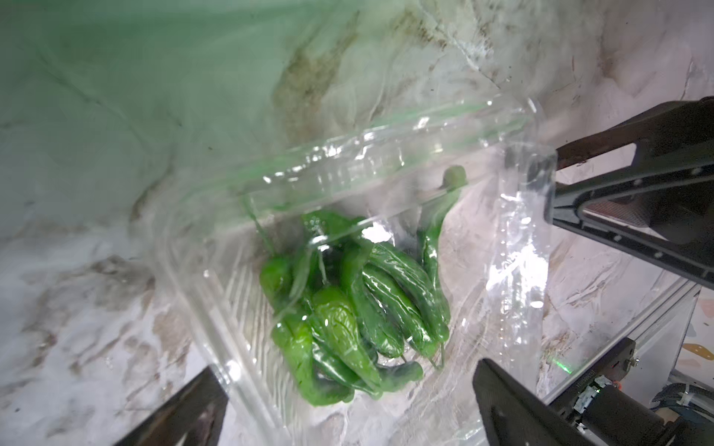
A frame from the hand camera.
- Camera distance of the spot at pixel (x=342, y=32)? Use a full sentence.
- Along the camera's viewing axis, the spot at pixel (x=342, y=32) is 11.4 cm out.
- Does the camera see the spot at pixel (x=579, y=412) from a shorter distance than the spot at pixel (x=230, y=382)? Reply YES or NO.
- NO
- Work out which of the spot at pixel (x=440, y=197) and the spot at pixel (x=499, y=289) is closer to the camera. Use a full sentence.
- Of the spot at pixel (x=440, y=197) and the spot at pixel (x=499, y=289), the one in front from the camera's view is the spot at pixel (x=440, y=197).
